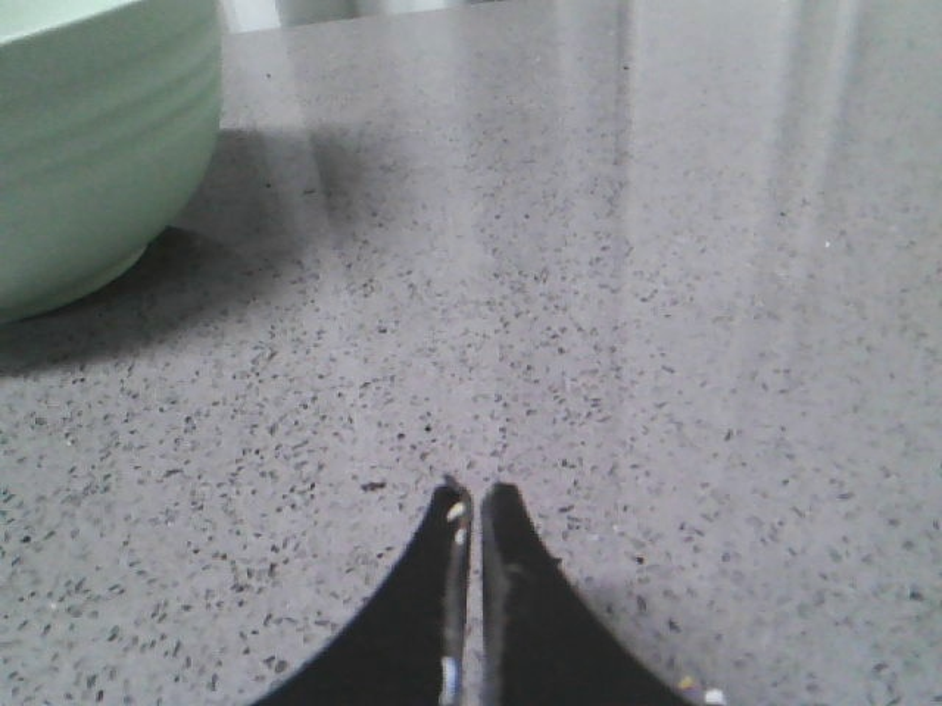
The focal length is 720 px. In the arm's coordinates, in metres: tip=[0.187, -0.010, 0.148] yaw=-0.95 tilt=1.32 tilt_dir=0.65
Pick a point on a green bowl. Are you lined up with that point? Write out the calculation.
Green bowl: at (109, 81)
Where the gripper would land if it went straight down: (508, 661)
Error right in the picture ≈ -0.093 m
Error up in the picture ≈ 0.129 m
Picture right, in the arm's axes = (cos(yaw), sin(yaw)) = (cos(-0.95), sin(-0.95)) = (0.582, -0.813)
Picture up, in the arm's axes = (-sin(yaw), cos(yaw)) = (0.813, 0.582)
Move = error right × picture right + error up × picture up = -0.093 × (0.582, -0.813) + 0.129 × (0.813, 0.582) = (0.051, 0.151) m
Target = tip + move = (0.187, -0.010) + (0.051, 0.151) = (0.238, 0.141) m
Length of the move = √(0.051² + 0.151²) = 0.159 m
Lined up (within 0.02 m)? 0.159 ≥ 0.02, so no
